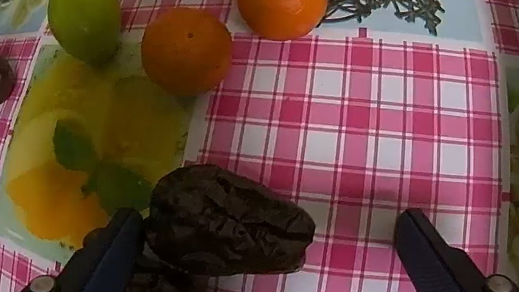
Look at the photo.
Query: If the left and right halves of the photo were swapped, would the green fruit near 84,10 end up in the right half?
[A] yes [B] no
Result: A
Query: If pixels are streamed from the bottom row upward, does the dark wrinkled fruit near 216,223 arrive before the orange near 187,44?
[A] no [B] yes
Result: B
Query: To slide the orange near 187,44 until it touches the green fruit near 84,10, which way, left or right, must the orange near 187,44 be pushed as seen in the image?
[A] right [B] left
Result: B
